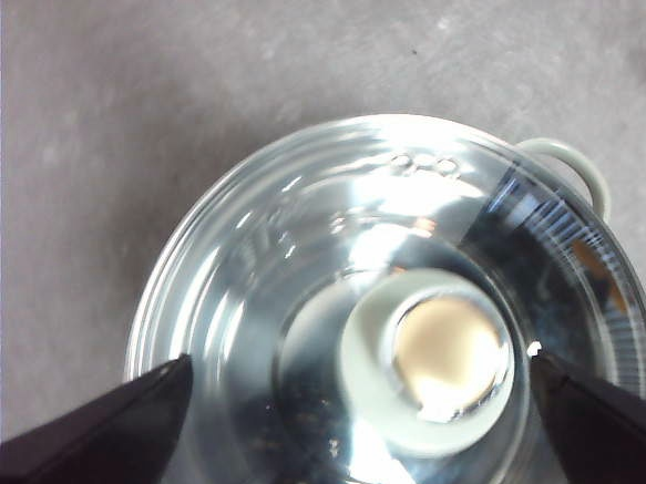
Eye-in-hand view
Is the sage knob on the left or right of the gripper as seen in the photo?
Right, I think.
